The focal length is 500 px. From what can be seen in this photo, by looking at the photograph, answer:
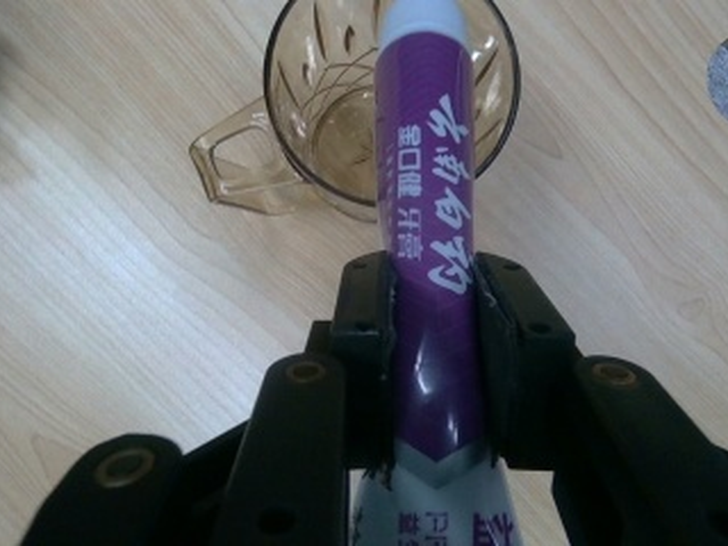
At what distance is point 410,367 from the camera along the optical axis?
3.56 inches

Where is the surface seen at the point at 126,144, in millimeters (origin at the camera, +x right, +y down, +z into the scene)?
(-117, -63, 246)

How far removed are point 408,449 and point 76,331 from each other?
217 mm

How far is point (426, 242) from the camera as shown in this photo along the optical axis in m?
0.097

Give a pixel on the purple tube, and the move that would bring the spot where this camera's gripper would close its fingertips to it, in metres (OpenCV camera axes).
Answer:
[428, 214], offset (0.000, -0.020, -0.014)

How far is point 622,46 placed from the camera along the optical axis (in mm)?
248

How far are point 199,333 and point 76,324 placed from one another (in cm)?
6.0

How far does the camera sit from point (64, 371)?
24.6cm

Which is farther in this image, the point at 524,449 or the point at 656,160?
the point at 656,160

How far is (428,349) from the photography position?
9.1cm

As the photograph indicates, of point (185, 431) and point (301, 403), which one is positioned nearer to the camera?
point (301, 403)

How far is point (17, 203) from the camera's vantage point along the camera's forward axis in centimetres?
24.5

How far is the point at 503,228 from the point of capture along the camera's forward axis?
0.816 feet

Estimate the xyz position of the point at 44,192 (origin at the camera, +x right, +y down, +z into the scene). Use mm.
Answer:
(-156, -39, 245)

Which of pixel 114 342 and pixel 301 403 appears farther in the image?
pixel 114 342

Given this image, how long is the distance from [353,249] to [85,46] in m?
0.164

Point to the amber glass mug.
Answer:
(356, 103)

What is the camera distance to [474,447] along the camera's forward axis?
0.087 meters

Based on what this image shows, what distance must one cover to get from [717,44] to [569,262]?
13.8 cm
